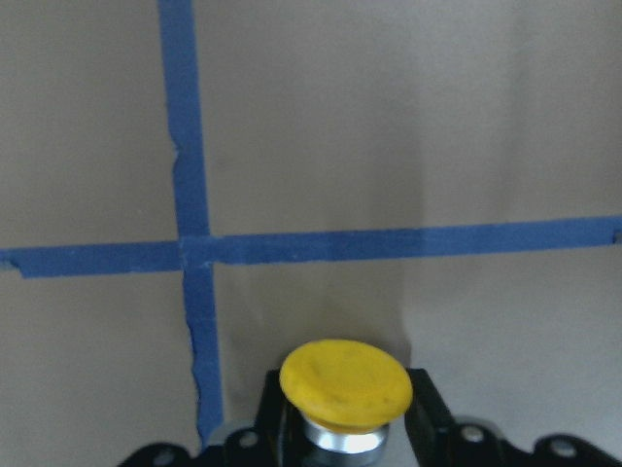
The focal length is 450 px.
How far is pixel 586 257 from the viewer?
15.5cm

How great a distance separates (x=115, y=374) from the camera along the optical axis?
5.99 inches

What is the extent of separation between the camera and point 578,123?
0.14 metres

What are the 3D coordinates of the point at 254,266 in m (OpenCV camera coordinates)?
(-0.019, 0.010, 0.147)

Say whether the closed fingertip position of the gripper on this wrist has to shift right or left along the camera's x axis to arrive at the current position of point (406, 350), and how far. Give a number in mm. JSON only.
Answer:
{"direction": "right", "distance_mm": 21}

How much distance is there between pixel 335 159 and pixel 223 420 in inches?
3.87

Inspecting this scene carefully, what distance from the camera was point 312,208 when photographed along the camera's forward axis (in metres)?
0.14

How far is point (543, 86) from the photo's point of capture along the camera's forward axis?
0.14 m

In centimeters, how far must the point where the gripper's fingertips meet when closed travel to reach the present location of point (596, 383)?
9.3

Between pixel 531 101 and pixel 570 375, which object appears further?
pixel 570 375

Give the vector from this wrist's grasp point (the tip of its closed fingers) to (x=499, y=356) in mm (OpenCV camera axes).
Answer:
(54, -14, 0)

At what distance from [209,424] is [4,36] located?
0.449ft

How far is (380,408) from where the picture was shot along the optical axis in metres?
0.12

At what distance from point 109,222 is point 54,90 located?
4.1 centimetres

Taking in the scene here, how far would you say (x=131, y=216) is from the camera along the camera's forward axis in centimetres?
14.1

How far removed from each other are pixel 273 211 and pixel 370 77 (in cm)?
5.1

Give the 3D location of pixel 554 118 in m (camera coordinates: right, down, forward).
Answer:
(0.077, -0.037, 0.144)

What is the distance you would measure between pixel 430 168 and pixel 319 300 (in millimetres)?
56

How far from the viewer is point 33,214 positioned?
0.14m

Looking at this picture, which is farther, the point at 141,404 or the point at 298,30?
the point at 141,404

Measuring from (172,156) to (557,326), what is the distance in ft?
0.47

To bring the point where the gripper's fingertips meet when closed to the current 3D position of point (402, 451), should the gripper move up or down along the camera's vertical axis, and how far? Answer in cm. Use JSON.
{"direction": "down", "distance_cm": 2.3}

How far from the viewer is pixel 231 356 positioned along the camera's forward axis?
6.04 inches

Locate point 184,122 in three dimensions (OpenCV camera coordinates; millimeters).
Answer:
(-39, -34, 136)
